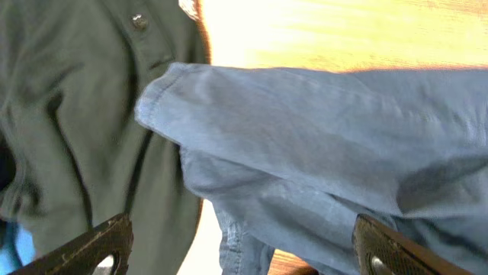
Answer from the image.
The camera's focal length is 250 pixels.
Question: Let me know the depth of the jacket at (62, 121). (Unit: centimeters)
Answer: About 20.2 centimeters.

Question: I need to line up with the jacket at (62, 121). How far sideways? (Unit: centimeters)
Answer: 14.9 centimeters to the left.

